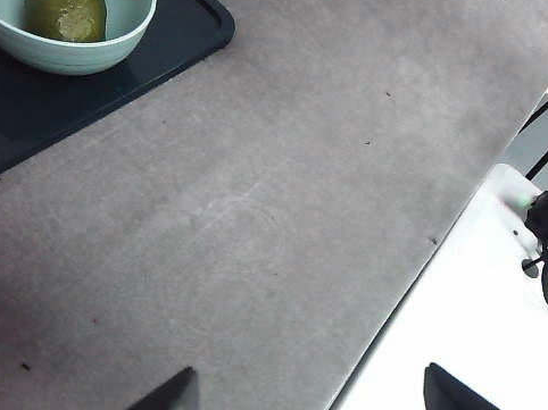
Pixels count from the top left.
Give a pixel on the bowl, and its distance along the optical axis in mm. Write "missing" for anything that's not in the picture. 111,45, 338 mm
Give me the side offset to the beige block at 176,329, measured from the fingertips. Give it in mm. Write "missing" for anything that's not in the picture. missing
